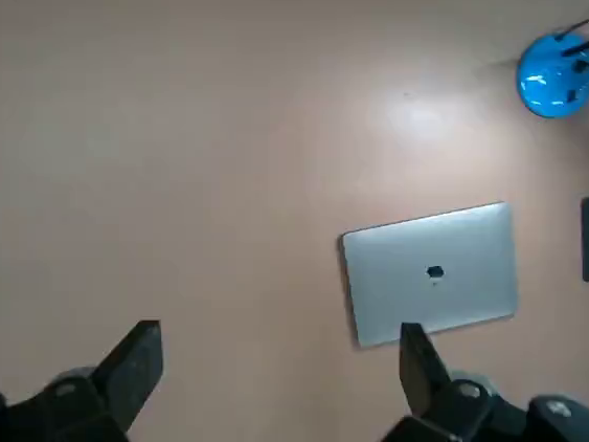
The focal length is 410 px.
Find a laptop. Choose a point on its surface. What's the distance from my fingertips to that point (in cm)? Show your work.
Where the fingertips would meet: at (283, 328), depth ≈ 15.6 cm
Laptop: at (439, 271), depth ≈ 70.6 cm
Forward = object depth − fingertip depth = 70.6 − 15.6 = 55.0 cm
Right of the fingertips ≈ 24.3 cm
Down from the fingertips ≈ 8.1 cm
Distance = √(forward² + right² + down²) = √(55.0² + 24.3² + 8.1²) = 60.7 cm
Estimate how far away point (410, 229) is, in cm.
69.0
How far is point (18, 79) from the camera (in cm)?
60.0
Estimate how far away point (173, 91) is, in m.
0.626
